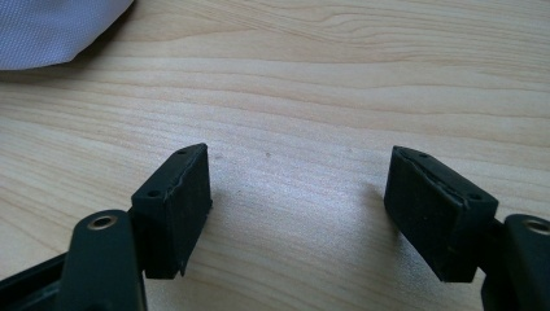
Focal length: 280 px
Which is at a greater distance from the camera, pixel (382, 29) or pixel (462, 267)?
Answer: Pixel (382, 29).
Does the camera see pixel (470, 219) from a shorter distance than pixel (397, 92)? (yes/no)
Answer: Yes.
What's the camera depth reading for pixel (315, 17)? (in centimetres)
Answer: 15.6 centimetres.
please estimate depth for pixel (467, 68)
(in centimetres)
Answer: 13.8 centimetres.
